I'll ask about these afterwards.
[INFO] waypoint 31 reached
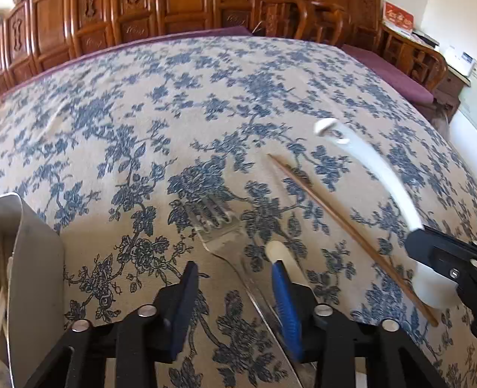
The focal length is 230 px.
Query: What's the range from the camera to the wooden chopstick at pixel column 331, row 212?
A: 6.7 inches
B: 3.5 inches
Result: A
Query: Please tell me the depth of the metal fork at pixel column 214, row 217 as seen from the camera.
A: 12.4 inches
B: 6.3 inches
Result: B
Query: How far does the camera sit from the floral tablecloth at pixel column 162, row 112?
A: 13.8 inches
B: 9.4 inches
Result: B
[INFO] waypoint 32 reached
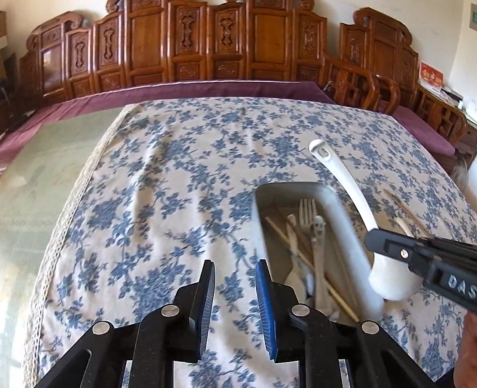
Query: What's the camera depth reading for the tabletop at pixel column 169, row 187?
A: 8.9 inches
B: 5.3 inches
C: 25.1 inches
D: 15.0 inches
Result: D
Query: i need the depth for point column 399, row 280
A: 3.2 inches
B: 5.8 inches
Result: B
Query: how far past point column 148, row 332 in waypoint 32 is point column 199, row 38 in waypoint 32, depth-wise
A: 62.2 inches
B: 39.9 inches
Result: B
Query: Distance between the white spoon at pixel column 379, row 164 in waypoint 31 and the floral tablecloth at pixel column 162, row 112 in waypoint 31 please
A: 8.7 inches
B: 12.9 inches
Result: A
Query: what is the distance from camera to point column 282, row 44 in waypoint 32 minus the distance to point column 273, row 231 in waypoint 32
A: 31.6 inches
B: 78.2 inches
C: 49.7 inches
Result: A
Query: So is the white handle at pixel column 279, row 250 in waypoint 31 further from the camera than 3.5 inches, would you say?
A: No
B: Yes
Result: B
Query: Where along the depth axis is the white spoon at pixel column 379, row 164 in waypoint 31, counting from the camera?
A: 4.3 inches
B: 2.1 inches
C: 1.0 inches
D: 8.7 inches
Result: A
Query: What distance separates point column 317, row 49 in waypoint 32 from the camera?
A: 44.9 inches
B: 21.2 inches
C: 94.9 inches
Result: A
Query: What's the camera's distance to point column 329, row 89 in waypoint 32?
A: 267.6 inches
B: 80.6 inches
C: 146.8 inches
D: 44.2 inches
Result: D
